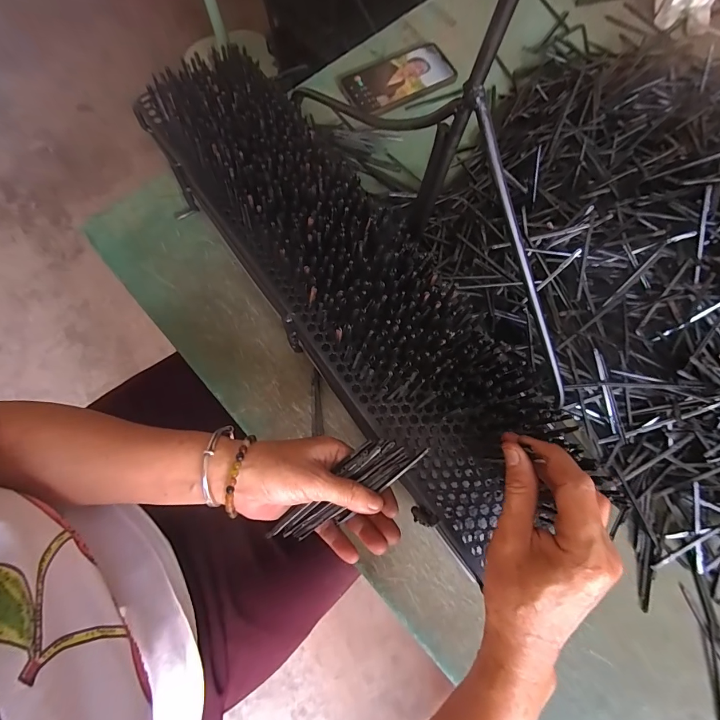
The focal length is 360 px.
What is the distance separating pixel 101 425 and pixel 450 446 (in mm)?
289

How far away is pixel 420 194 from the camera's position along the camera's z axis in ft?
1.023

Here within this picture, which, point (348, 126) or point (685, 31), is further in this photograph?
point (685, 31)

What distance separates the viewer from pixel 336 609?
87.6 centimetres

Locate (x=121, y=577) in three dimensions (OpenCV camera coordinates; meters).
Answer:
(-0.201, 0.183, 0.300)

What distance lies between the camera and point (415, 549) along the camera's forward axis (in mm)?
360

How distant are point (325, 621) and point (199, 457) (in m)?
0.833

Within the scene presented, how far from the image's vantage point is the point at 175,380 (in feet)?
1.596

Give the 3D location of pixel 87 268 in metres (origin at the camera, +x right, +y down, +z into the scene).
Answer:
(-0.859, -0.289, 1.120)

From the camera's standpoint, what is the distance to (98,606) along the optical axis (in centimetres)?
24.1

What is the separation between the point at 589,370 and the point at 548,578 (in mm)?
260

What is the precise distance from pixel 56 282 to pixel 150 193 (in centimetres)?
94.7

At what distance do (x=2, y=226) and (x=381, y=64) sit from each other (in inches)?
54.04

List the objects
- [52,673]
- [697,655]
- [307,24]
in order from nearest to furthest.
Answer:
1. [52,673]
2. [697,655]
3. [307,24]

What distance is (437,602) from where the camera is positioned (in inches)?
13.60

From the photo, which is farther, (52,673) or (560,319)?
(560,319)

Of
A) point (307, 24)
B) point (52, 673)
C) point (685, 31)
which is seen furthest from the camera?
point (307, 24)

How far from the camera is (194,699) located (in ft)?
1.070

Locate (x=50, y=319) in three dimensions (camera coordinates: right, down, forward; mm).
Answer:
(-944, -125, 1086)

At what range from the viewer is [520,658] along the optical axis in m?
0.200

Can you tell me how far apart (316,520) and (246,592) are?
6.56 inches

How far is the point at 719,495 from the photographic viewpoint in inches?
14.00

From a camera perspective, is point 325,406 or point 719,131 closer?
point 325,406
